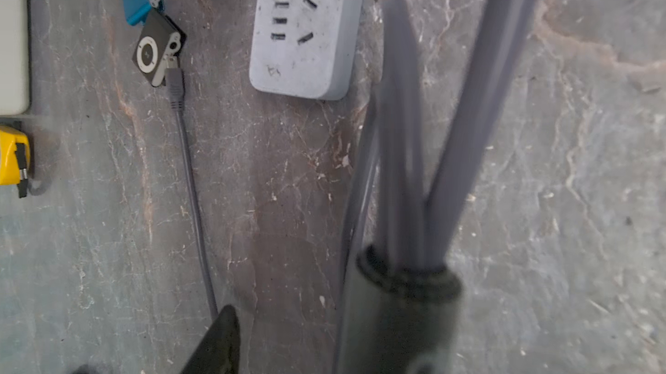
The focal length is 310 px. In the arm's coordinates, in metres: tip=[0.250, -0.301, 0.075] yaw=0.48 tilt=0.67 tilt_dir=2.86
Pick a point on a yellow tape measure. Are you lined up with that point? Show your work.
Yellow tape measure: pixel (3, 155)
Where the gripper would land if lowered vertically: (362, 255)
Error right in the picture ≈ -0.362 m
Error up in the picture ≈ 0.042 m
Picture right, in the arm's axes = (cos(yaw), sin(yaw)) = (cos(0.48), sin(0.48)) = (0.887, 0.462)
Picture up, in the arm's axes = (-sin(yaw), cos(yaw)) = (-0.462, 0.887)
Move = error right × picture right + error up × picture up = -0.362 × (0.887, 0.462) + 0.042 × (-0.462, 0.887) = (-0.340, -0.130) m
New position = tip + move = (0.250, -0.301) + (-0.340, -0.130) = (-0.090, -0.431) m
Distance to move = √((-0.340)² + (-0.130)²) = 0.364 m
Lined up (within 0.02 m)? 0.364 ≥ 0.02, so no
